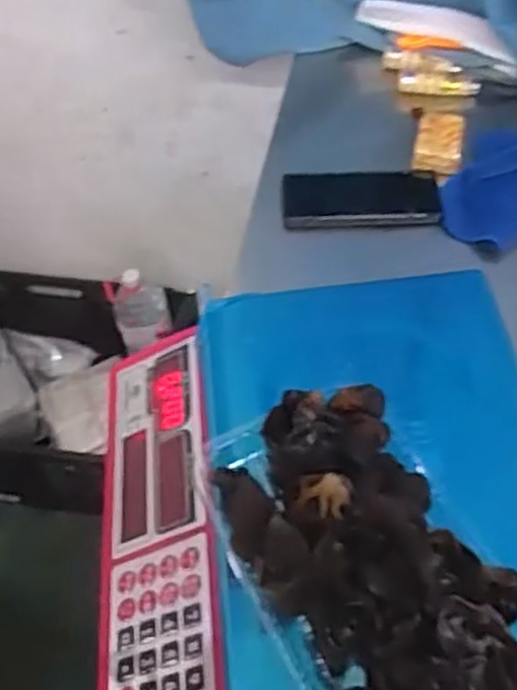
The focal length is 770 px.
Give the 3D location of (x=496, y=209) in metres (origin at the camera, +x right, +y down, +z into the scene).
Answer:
(0.241, -0.139, 0.762)

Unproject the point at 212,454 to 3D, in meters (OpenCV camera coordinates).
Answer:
(-0.028, 0.067, 0.490)

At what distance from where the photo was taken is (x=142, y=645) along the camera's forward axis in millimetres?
500

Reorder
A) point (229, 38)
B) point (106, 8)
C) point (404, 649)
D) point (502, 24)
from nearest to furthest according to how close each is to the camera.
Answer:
1. point (404, 649)
2. point (502, 24)
3. point (229, 38)
4. point (106, 8)

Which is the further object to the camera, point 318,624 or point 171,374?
point 171,374

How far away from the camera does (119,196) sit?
1.394m

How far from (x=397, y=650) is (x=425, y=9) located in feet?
2.625

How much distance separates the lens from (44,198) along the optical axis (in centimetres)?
143.9

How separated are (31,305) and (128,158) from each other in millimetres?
496

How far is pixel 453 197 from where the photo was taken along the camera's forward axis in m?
0.788

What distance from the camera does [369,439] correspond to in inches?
18.73

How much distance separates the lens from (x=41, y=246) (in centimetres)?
153.7

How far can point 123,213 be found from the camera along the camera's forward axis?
1.427 m

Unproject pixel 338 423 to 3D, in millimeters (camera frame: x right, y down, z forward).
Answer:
(50, 47, 477)

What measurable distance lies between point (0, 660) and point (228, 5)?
3.653ft

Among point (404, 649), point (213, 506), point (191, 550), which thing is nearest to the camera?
point (404, 649)

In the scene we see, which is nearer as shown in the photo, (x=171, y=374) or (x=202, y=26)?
(x=171, y=374)

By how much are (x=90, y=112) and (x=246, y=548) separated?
3.219 ft

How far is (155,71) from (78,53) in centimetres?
12.2

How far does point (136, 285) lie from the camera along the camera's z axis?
1465 mm

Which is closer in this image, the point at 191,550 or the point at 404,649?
the point at 404,649

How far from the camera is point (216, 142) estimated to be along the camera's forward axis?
4.081ft

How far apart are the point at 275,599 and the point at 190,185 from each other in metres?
0.993
